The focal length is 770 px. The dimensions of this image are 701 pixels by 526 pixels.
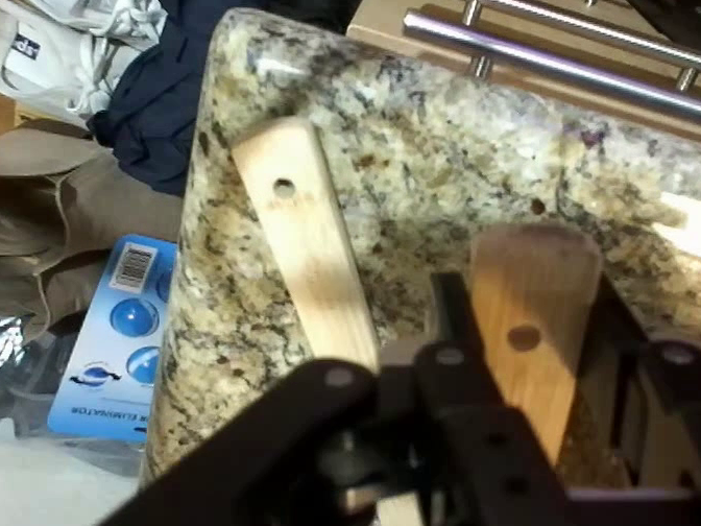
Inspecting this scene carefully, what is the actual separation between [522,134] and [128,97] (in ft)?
1.37

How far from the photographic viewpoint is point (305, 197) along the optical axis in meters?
0.24

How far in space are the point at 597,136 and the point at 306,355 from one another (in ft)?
0.42

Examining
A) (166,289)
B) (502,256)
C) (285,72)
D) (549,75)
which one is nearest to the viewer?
(502,256)

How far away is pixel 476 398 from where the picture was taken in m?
0.12

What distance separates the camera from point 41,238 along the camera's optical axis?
0.64 metres

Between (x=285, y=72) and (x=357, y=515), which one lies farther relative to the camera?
(x=285, y=72)

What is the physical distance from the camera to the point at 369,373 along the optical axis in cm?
12.4

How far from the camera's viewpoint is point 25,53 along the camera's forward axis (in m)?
0.63

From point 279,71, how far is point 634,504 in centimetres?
17.7

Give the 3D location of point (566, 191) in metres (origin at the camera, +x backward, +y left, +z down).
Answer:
(-0.244, -0.070, -0.023)

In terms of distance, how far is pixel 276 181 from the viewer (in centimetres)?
24.2

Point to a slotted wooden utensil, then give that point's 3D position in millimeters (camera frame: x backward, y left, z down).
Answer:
[308,238], at (-252, 14, -8)

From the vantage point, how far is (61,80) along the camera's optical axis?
0.62 m

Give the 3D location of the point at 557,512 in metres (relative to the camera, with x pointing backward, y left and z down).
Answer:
(-0.083, -0.023, 0.027)

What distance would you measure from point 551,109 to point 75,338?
0.56 m

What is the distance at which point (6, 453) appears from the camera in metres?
0.85

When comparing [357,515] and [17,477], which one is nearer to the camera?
[357,515]
